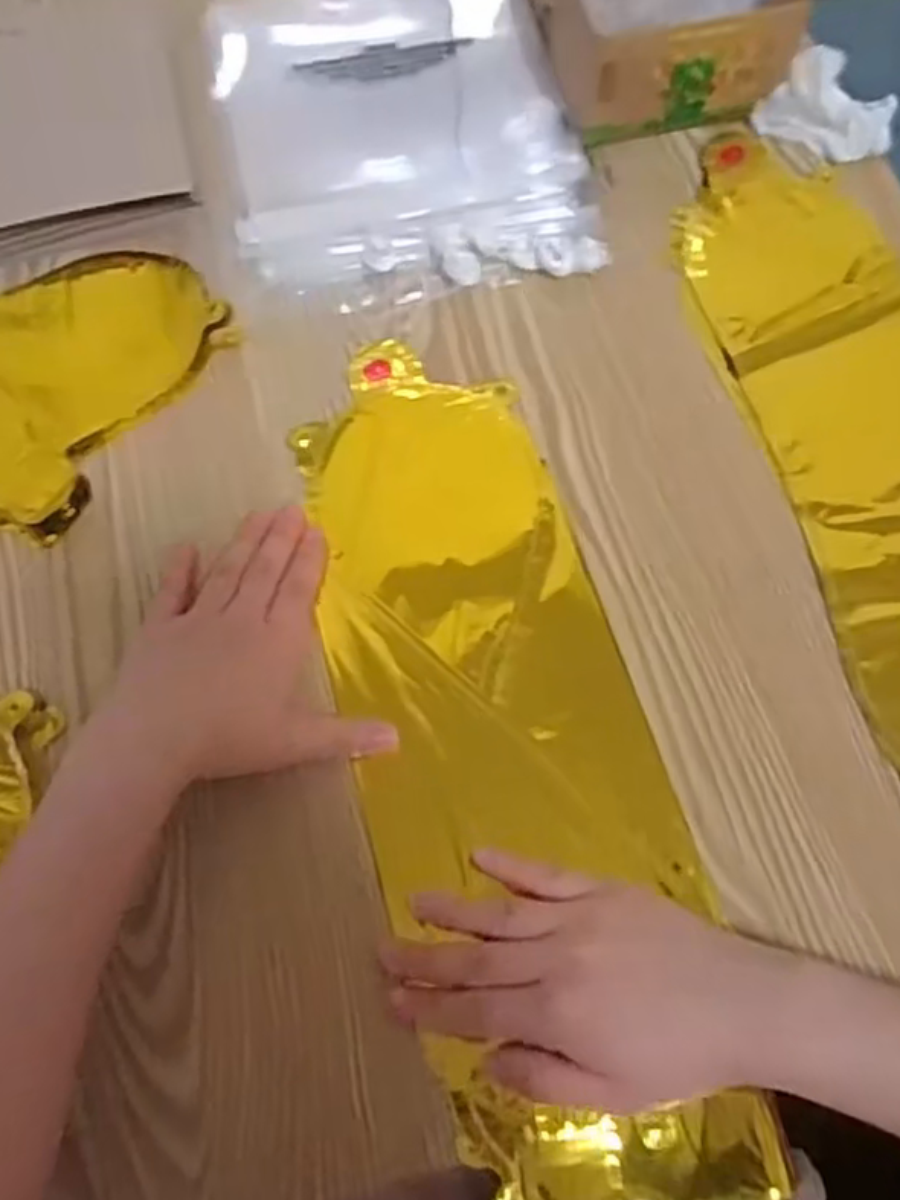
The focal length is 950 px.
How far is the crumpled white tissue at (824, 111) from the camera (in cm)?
55.4
